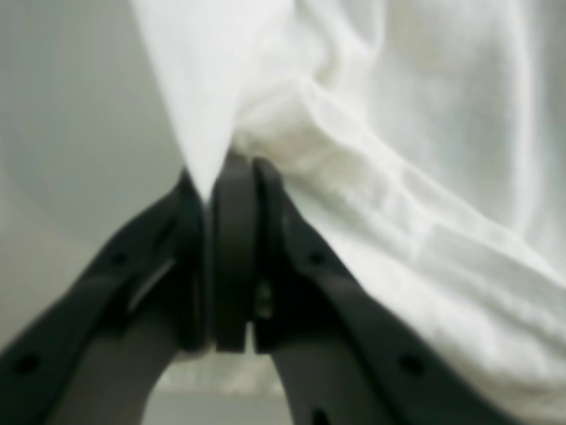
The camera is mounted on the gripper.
**Question:** Estimate the real-world distance between pixel x=414, y=377 and pixel x=62, y=140. Report lengths in cm. Leave out the unit.
**Answer:** 10.3

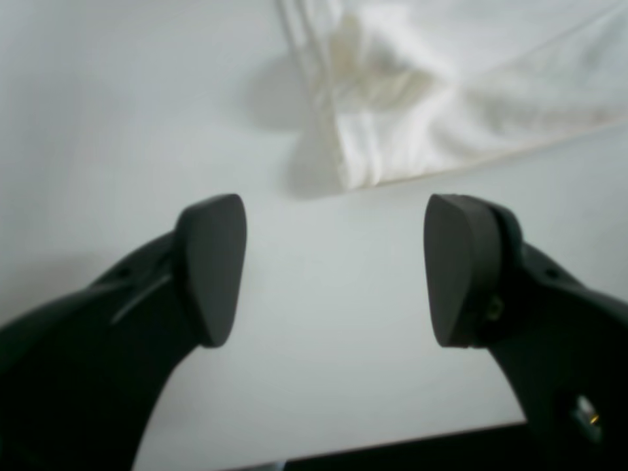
**Question:** Estimate the real-world distance between pixel x=23, y=19 and pixel x=178, y=71. Report lengths in cm. Leave out the unit.
**Answer:** 10.5

